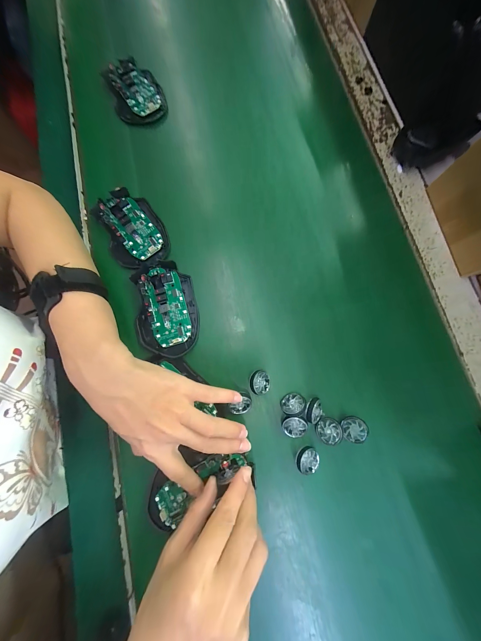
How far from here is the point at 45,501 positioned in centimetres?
18.7

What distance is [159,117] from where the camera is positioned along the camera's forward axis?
0.34 meters

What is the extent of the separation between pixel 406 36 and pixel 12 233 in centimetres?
67.7

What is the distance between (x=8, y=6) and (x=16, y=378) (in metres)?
1.02

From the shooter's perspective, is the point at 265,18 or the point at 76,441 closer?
the point at 76,441

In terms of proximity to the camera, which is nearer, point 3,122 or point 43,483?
point 43,483

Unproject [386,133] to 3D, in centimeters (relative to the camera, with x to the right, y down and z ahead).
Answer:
(21.6, -27.7, 32.6)

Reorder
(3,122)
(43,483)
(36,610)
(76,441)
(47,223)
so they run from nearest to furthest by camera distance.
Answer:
(43,483)
(47,223)
(76,441)
(36,610)
(3,122)

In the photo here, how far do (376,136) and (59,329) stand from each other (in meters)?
0.47

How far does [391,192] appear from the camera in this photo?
0.31m

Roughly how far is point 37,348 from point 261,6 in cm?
58.9

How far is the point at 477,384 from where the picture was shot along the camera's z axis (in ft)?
0.82

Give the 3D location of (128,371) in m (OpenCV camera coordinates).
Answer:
(-0.096, 0.043, 0.189)

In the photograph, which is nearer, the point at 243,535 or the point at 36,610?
the point at 243,535

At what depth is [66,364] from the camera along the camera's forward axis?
0.611 ft

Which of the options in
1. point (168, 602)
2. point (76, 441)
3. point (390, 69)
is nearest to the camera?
point (168, 602)

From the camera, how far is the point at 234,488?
0.19 meters

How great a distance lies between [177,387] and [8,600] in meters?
0.97

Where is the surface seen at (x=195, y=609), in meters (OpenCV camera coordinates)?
(-0.028, 0.181, 0.138)

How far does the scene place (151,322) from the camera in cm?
26.2

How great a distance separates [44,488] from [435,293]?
451mm

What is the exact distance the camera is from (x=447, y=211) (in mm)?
280

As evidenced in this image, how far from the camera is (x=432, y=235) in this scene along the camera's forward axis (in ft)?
0.95
